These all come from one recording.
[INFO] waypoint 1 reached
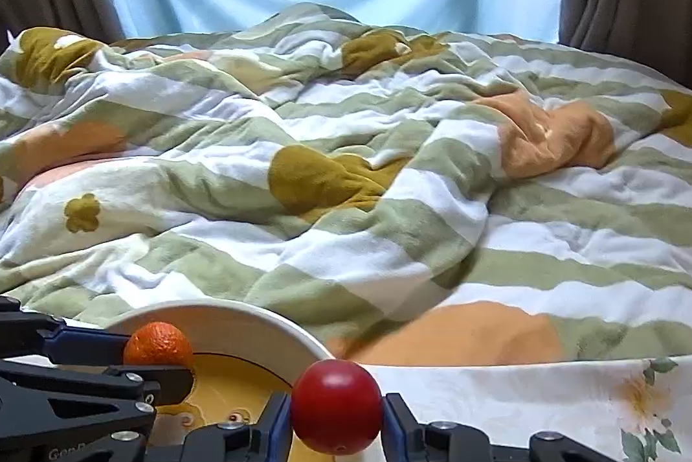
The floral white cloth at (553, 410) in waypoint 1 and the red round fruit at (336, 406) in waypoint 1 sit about 15.4 centimetres from each other.
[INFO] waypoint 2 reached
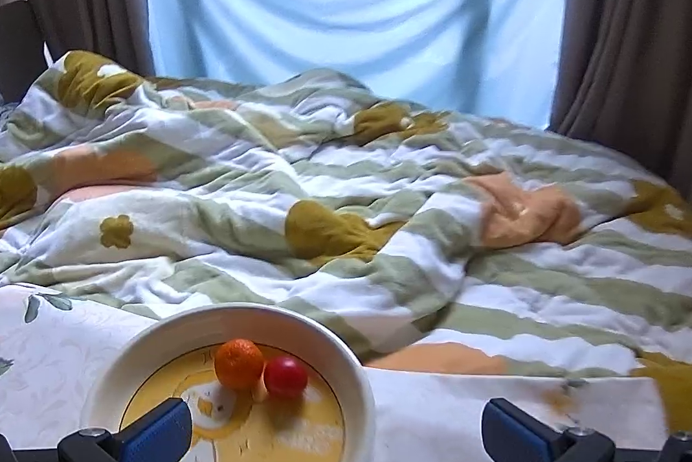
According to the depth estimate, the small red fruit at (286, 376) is 32.4 centimetres from the camera.
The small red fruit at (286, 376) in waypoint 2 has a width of 3.1 centimetres.
